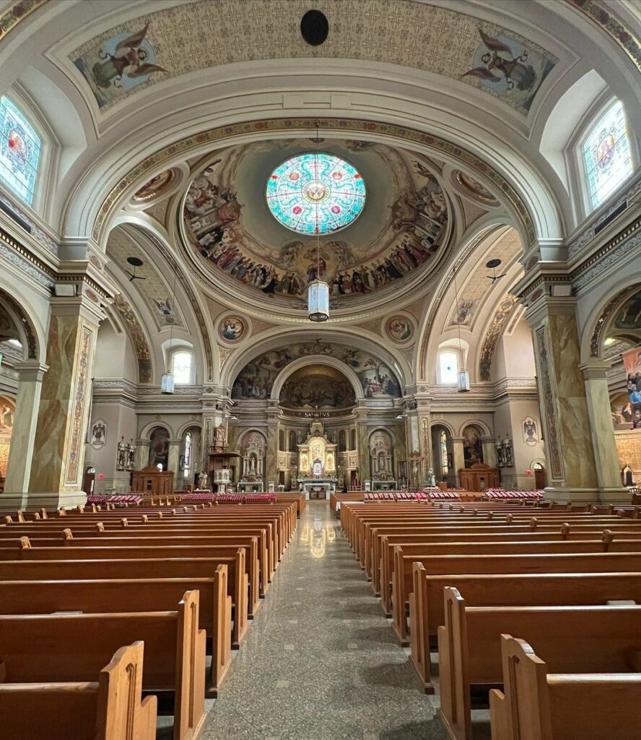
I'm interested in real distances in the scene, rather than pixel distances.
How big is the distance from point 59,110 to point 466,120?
357 inches

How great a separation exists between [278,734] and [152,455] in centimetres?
2201

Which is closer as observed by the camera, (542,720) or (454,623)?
(542,720)

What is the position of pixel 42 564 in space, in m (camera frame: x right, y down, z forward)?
(-1.83, 1.28, 2.93)

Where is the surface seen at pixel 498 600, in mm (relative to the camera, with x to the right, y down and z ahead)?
(971, 1254, 2430)

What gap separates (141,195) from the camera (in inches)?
547

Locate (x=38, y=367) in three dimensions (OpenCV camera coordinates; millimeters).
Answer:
(-5800, -52, 9164)

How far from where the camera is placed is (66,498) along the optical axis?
8992mm

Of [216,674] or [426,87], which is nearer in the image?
[216,674]

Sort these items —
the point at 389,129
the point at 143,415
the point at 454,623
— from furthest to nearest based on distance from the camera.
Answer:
the point at 143,415, the point at 389,129, the point at 454,623

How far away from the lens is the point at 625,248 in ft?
27.3

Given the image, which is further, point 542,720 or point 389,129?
point 389,129

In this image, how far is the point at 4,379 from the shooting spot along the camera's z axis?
15.3 meters

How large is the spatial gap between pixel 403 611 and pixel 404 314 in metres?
19.9

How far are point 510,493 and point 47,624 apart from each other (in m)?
15.0

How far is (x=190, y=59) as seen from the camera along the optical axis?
9578mm

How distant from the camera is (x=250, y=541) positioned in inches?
166

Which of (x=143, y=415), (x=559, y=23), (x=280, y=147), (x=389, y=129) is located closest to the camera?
(x=559, y=23)

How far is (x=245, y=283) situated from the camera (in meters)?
22.1

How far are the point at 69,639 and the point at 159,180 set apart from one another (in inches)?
567

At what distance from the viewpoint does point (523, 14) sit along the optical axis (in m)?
8.06

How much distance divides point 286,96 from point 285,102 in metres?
0.16

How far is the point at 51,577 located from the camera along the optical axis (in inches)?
115
